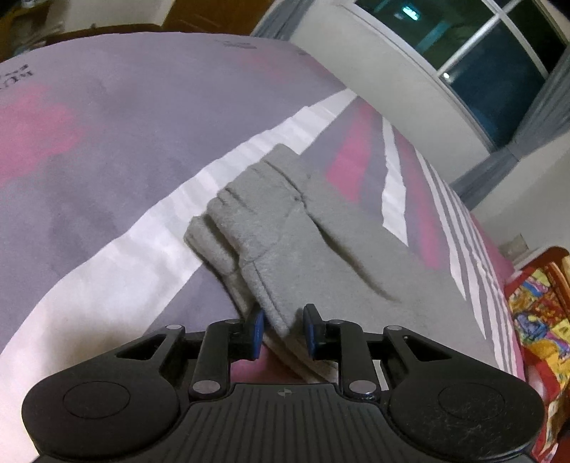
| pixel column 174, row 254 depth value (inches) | 6.0 |
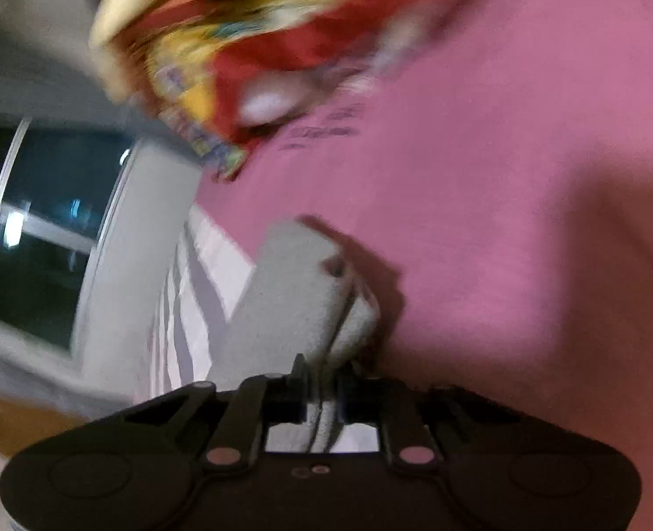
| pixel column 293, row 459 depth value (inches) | 2.2 |
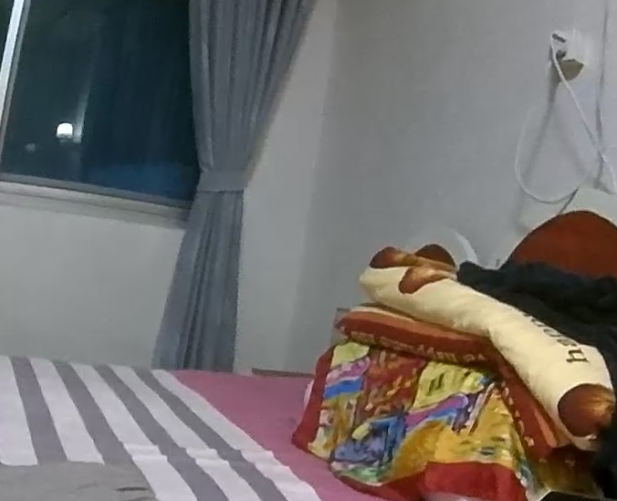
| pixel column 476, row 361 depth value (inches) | 42.4 |
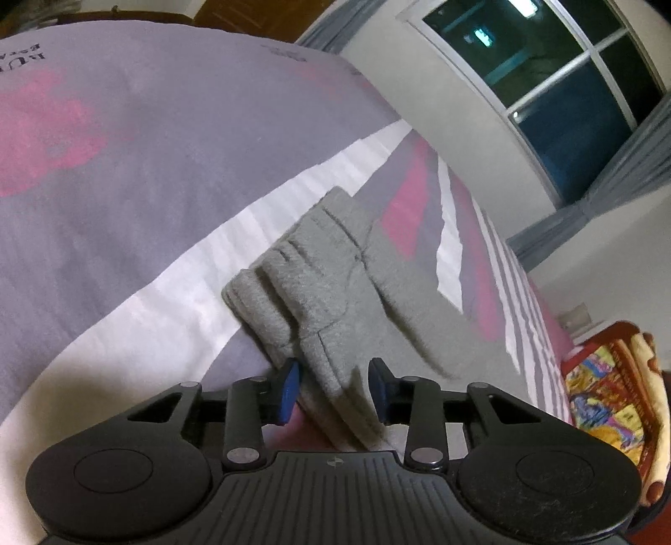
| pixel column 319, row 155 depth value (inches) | 12.4 |
